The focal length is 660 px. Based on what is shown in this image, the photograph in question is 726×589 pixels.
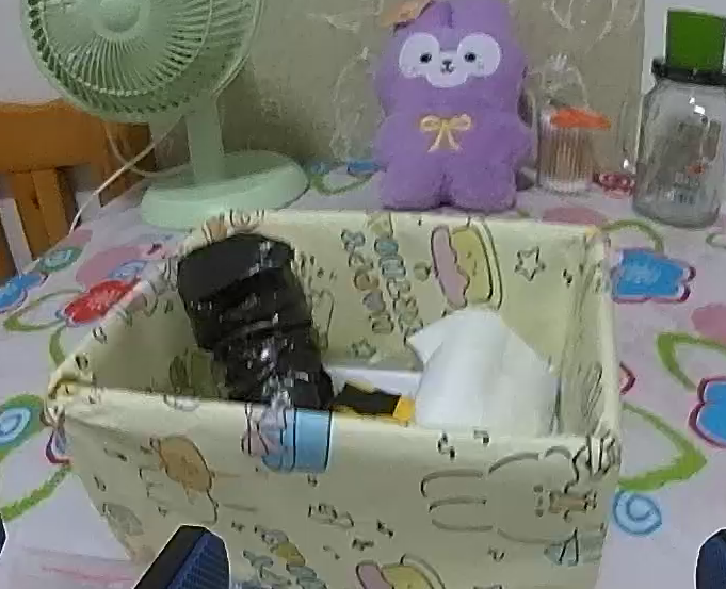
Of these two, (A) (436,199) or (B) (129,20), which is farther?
(A) (436,199)

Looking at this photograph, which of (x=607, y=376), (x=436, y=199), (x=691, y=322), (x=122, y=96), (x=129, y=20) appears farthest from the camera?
(x=436, y=199)

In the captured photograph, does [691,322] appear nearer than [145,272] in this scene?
Yes

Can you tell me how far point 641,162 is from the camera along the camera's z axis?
0.520m

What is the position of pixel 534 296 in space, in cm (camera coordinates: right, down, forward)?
(8.1, 0.1, 30.6)

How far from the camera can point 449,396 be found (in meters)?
0.255

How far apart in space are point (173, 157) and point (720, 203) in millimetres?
607

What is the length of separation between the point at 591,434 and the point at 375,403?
132mm

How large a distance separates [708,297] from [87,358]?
15.27 inches

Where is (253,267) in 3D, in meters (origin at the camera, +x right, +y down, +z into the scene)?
(-0.042, -0.010, 0.248)

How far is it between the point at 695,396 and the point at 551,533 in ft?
0.616

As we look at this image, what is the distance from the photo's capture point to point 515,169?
567mm

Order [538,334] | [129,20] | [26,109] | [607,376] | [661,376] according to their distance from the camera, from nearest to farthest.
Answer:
[607,376]
[538,334]
[661,376]
[129,20]
[26,109]

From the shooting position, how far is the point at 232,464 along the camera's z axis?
19.9 centimetres

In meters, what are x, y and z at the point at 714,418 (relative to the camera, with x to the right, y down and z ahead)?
(0.184, 0.063, 0.307)

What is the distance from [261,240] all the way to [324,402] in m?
0.067

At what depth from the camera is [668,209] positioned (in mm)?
512

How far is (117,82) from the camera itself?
1.637ft

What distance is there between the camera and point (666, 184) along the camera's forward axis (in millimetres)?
503

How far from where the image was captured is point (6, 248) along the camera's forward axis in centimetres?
90.5

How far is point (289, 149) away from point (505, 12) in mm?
286

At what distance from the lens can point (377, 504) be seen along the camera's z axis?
0.635ft

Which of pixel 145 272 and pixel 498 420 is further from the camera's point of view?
pixel 145 272
